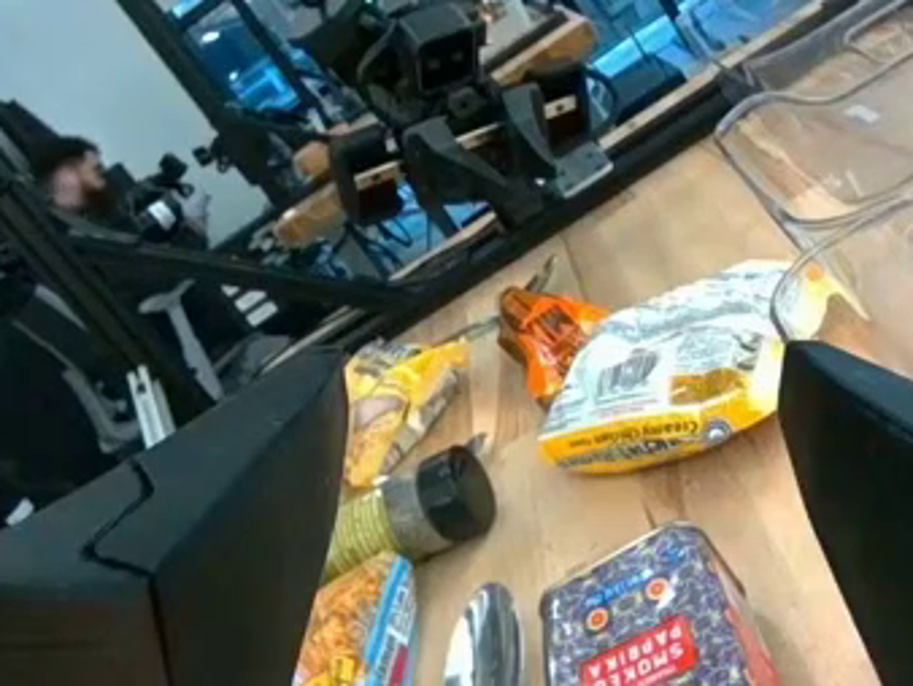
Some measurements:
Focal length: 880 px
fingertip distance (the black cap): 34.7 cm
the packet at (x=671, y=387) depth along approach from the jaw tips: 24.5 cm
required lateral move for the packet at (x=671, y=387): right
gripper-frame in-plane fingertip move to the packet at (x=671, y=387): 6.4 cm to the right; 14.0 cm down
